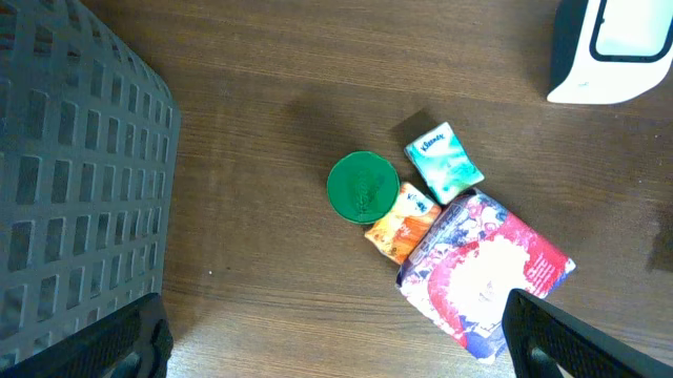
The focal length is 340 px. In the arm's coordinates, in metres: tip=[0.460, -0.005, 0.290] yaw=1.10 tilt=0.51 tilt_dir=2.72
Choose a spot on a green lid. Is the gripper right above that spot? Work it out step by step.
Green lid: pixel (363, 182)
Going straight down, the gripper lands at: (345, 231)
Gap right in the picture ≈ 0.017 m
Gap up in the picture ≈ 0.051 m
Picture right, in the arm's axes = (cos(yaw), sin(yaw)) = (cos(1.10), sin(1.10)) = (0.454, 0.891)
Picture up, in the arm's axes = (-sin(yaw), cos(yaw)) = (-0.891, 0.454)
Move = gap right · picture right + gap up · picture up = 0.017 · (0.454, 0.891) + 0.051 · (-0.891, 0.454) = (-0.038, 0.038) m
Target = tip + move = (0.460, -0.005) + (-0.038, 0.038) = (0.422, 0.033) m
Distance to move = √((-0.038)² + 0.038²) = 0.054 m
Lined up (within 0.02 m)? 0.054 ≥ 0.02, so no
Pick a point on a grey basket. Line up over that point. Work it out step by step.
Grey basket: pixel (89, 114)
Going straight down, the gripper lands at: (345, 231)
Gap right in the picture ≈ -0.180 m
Gap up in the picture ≈ 0.091 m
Picture right, in the arm's axes = (cos(yaw), sin(yaw)) = (cos(1.10), sin(1.10)) = (0.454, 0.891)
Picture up, in the arm's axes = (-sin(yaw), cos(yaw)) = (-0.891, 0.454)
Move = gap right · picture right + gap up · picture up = -0.180 · (0.454, 0.891) + 0.091 · (-0.891, 0.454) = (-0.163, -0.119) m
Target = tip + move = (0.460, -0.005) + (-0.163, -0.119) = (0.297, -0.124) m
Distance to move = √((-0.163)² + (-0.119)²) = 0.202 m
Lined up already (within 0.02 m)? 0.202 ≥ 0.02, so no
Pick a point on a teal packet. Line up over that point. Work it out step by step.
Teal packet: pixel (435, 152)
Going straight down, the gripper lands at: (345, 231)
Gap right in the picture ≈ 0.096 m
Gap up in the picture ≈ 0.086 m
Picture right, in the arm's axes = (cos(yaw), sin(yaw)) = (cos(1.10), sin(1.10)) = (0.454, 0.891)
Picture up, in the arm's axes = (-sin(yaw), cos(yaw)) = (-0.891, 0.454)
Move = gap right · picture right + gap up · picture up = 0.096 · (0.454, 0.891) + 0.086 · (-0.891, 0.454) = (-0.033, 0.125) m
Target = tip + move = (0.460, -0.005) + (-0.033, 0.125) = (0.427, 0.120) m
Distance to move = √((-0.033)² + 0.125²) = 0.129 m
Lined up already (within 0.02 m)? 0.129 ≥ 0.02, so no
